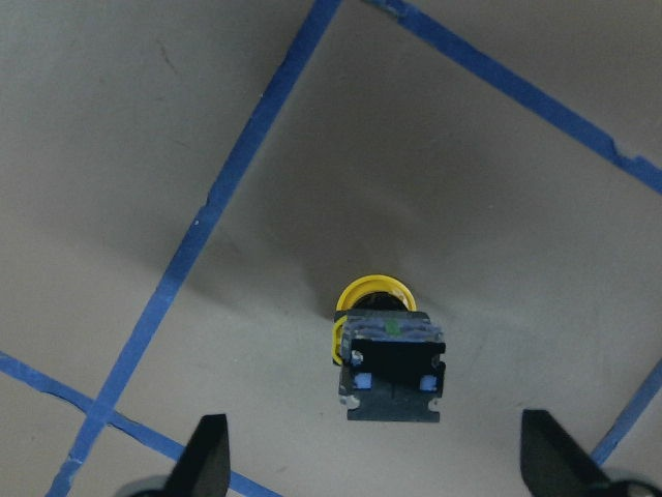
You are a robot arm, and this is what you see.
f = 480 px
> Under 310 mm from the camera, pixel (241, 72)? (Y/N)
Y
> Under 120 mm from the camera, pixel (358, 217)? (Y/N)
N
> Under 440 mm from the camera, pixel (499, 221)? (Y/N)
Y
